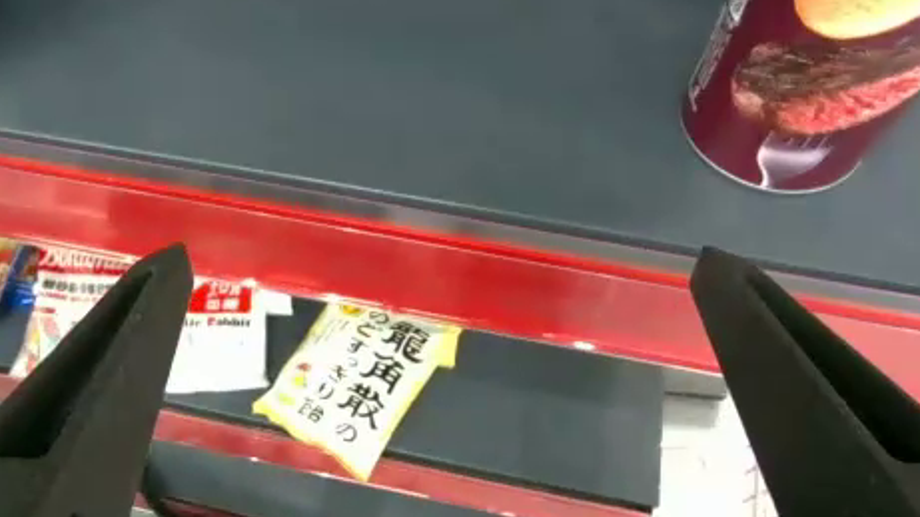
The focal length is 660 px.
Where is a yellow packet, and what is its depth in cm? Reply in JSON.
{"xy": [360, 380], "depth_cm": 61.9}
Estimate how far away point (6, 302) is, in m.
0.697
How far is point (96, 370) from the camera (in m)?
0.089
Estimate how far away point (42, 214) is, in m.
0.266
